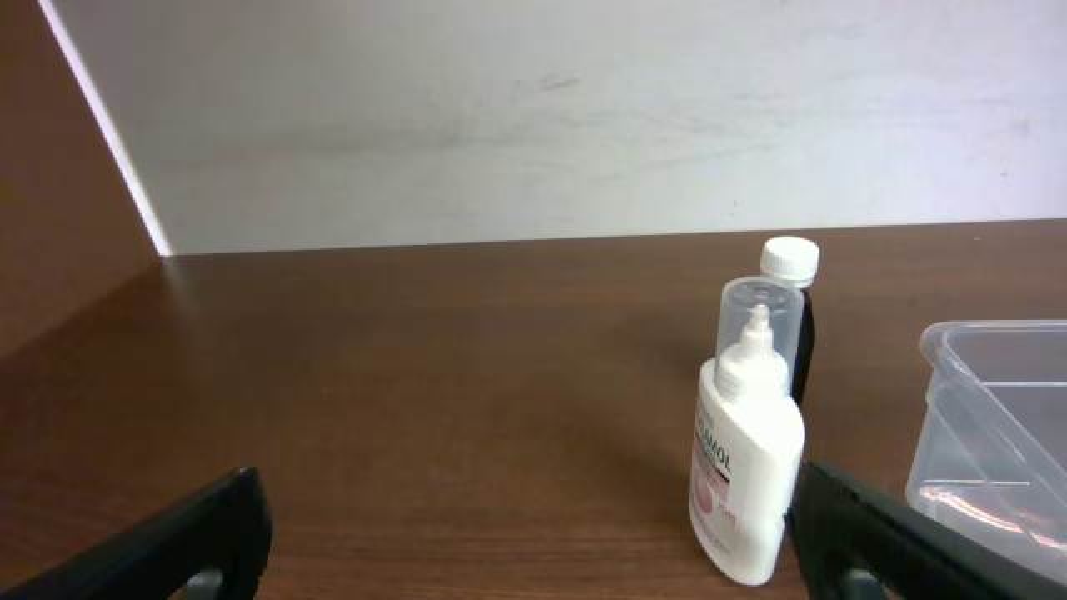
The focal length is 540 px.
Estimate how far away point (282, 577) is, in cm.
27.9
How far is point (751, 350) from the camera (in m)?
0.217
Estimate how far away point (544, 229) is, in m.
0.625
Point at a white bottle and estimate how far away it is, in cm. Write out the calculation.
Location: (751, 425)
Edges: (695, 439), (800, 449)
Size in the image = √((800 − 695)² + (449 − 439)²) = 105 px
True size ≈ 4.6 cm
Depth = focal length × true size ÷ size in the image = 540 × 4.6 ÷ 105 = 23.7 cm
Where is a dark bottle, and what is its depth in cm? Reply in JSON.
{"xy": [791, 252], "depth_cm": 30.5}
